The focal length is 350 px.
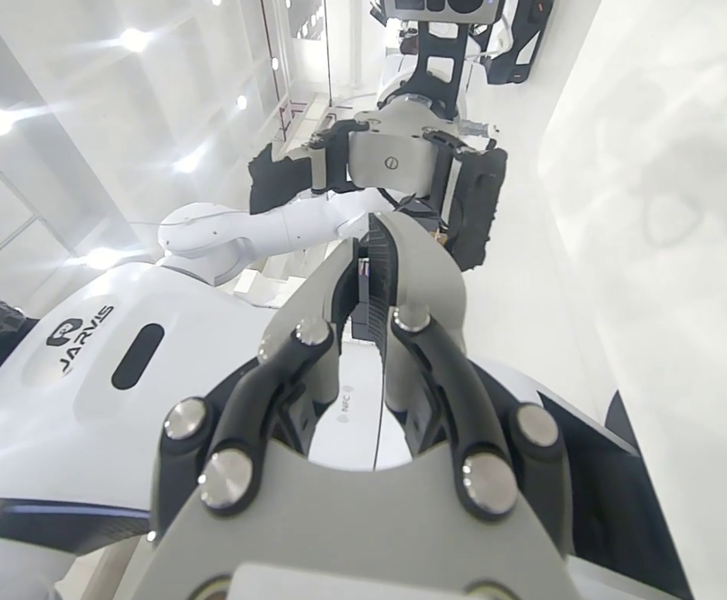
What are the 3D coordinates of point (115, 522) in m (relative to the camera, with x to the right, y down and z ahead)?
(-0.238, 0.205, 0.377)

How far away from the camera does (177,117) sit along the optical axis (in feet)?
14.791

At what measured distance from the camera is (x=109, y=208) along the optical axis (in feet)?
13.989

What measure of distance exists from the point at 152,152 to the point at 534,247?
191.55 inches

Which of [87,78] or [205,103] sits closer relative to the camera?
[87,78]

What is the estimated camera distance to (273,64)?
5.794 m

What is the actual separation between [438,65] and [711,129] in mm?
215

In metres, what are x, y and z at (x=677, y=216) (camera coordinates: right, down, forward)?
(0.253, -0.070, 0.272)

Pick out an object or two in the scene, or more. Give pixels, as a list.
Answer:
- zip tie [382, 394]

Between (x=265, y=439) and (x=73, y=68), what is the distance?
16.983 feet

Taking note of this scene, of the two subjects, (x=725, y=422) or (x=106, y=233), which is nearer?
(x=725, y=422)

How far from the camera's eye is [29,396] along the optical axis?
34.5 cm

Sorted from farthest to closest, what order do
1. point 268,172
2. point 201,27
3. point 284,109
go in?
point 284,109 > point 201,27 > point 268,172

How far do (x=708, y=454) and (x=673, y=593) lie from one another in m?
0.466

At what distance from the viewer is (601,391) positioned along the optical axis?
1.574 metres

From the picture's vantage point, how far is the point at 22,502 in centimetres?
33.7

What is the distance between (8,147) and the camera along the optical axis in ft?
10.894

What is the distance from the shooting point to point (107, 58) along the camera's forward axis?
353.7 cm
